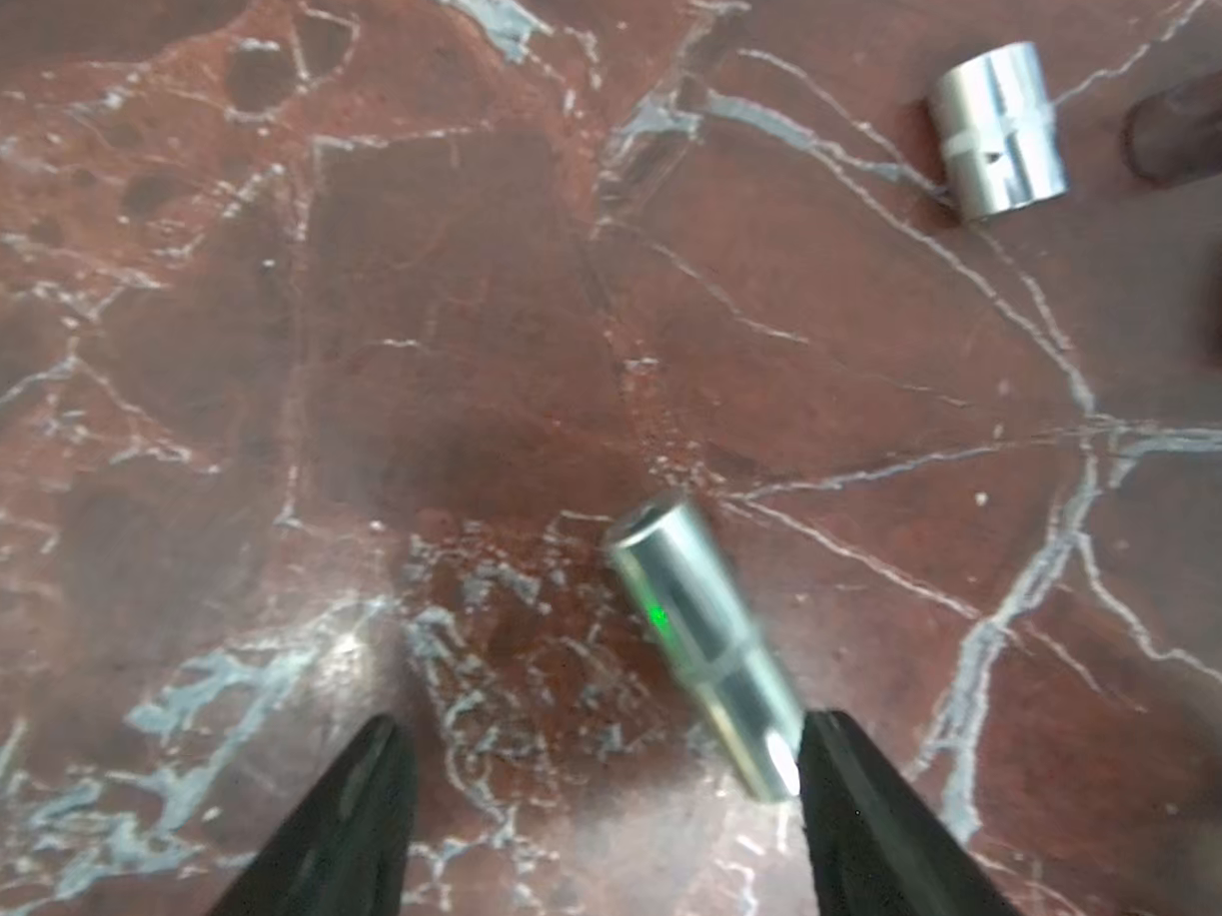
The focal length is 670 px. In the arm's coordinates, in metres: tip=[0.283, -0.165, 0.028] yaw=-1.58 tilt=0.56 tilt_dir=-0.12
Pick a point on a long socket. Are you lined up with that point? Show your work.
Long socket: pixel (701, 645)
Spot straight below the gripper: (600, 711)
Error right in the picture ≈ 0.015 m
Error up in the picture ≈ 0.011 m
Picture right, in the arm's axes = (cos(yaw), sin(yaw)) = (cos(-1.58), sin(-1.58)) = (-0.009, -1.000)
Picture up, in the arm's axes = (-sin(yaw), cos(yaw)) = (1.000, -0.009)
Move = error right × picture right + error up × picture up = 0.015 × (-0.009, -1.000) + 0.011 × (1.000, -0.009) = (0.011, -0.015) m
Target = tip + move = (0.283, -0.165) + (0.011, -0.015) = (0.294, -0.180) m
Length of the move = √(0.011² + (-0.015)²) = 0.019 m
Lined up (within 0.02 m)? 0.019 < 0.02, so yes
